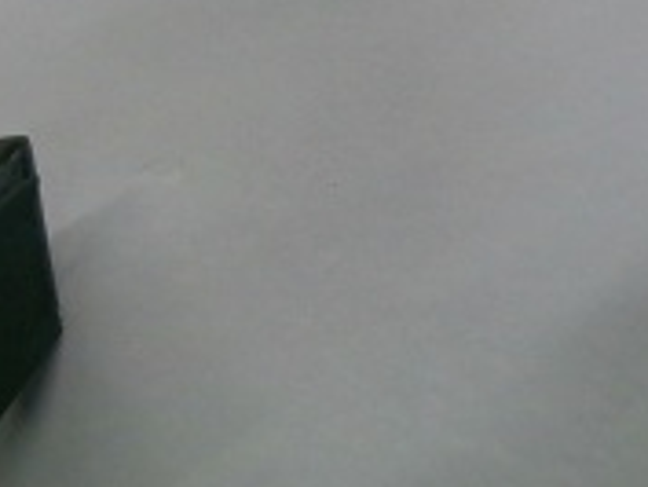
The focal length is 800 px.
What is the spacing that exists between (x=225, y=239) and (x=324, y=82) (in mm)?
26

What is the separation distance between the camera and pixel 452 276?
0.323 ft

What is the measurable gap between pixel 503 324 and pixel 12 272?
2.15 inches

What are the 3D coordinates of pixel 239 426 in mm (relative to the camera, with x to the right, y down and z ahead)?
(-9, 21, 95)

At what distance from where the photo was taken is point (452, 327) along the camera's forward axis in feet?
0.317

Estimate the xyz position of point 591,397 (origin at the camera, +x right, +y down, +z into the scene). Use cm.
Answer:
(3.2, 1.8, 9.3)

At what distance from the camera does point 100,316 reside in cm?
9.6

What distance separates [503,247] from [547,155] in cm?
1.4

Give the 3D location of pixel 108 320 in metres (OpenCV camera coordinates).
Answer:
(-0.025, 0.009, 0.096)

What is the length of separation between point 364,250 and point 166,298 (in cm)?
2.5

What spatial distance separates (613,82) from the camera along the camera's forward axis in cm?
10.5

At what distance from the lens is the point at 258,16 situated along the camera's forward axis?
0.112 metres

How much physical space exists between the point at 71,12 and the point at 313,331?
58 millimetres

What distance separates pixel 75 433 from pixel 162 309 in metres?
0.017

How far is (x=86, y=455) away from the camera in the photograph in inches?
3.69

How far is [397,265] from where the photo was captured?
9.9 centimetres

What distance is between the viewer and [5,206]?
0.078 m

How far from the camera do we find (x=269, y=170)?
105mm
